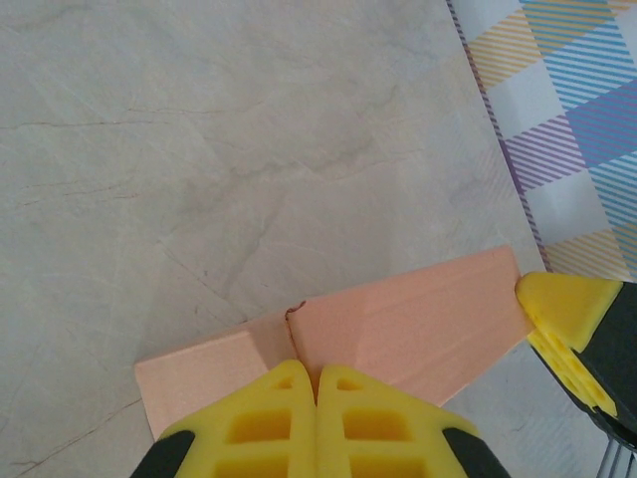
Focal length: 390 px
Prompt: How far apart are the fingertips and the box located at (398,329)?
A: 0.022 m
B: 0.041 m
C: 0.012 m
D: 0.077 m
Response: B

